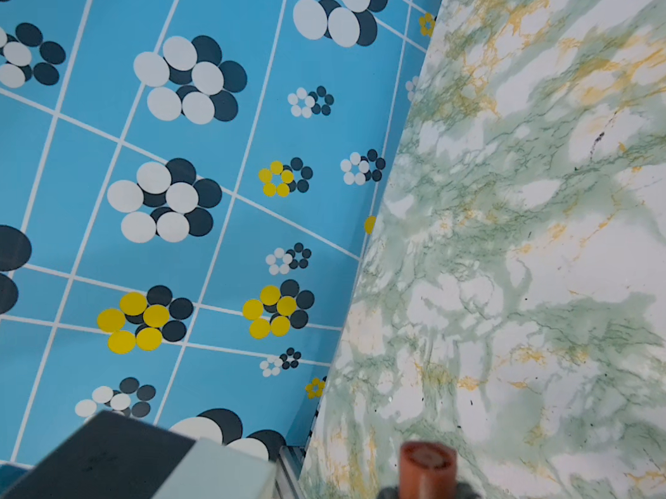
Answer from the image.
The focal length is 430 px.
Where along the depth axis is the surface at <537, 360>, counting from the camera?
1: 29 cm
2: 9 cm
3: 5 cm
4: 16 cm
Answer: 1
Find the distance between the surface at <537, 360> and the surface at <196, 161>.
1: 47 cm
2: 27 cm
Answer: 1
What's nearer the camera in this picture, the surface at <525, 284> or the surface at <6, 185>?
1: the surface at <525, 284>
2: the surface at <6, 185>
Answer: 1
